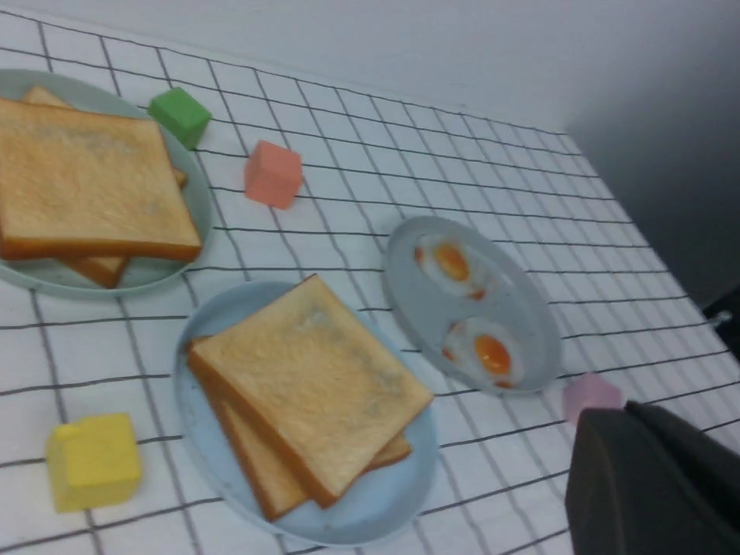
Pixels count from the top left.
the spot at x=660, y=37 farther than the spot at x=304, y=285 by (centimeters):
44.4
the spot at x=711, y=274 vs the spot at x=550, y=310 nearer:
spot at x=550, y=310
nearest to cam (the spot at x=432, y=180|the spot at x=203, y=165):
spot at x=203, y=165
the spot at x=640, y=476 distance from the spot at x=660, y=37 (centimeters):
93.9
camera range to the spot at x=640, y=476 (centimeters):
9.5
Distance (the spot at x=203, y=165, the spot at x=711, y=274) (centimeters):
119.8
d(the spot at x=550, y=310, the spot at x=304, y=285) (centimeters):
29.9
